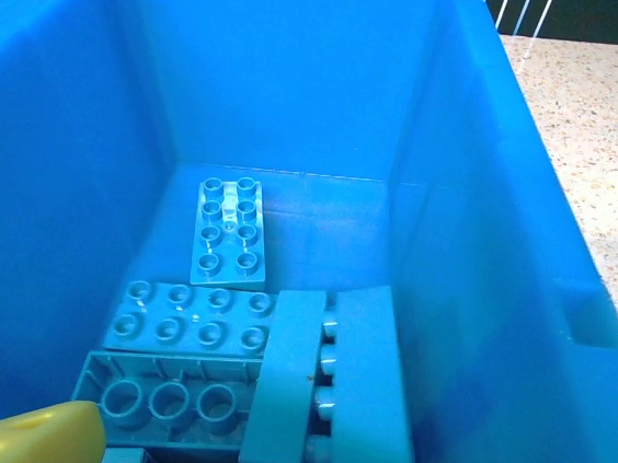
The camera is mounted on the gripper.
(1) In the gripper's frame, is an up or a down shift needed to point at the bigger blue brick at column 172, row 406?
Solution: down
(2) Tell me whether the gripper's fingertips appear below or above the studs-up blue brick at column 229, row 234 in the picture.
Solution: below
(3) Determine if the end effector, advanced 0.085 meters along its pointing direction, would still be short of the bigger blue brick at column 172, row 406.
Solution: nope
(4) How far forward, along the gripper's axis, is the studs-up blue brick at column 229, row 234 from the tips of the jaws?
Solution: 4.3 inches
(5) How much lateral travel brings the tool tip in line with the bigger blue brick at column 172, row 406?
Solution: left by 1.9 inches
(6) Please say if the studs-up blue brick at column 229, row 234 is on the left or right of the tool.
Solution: left
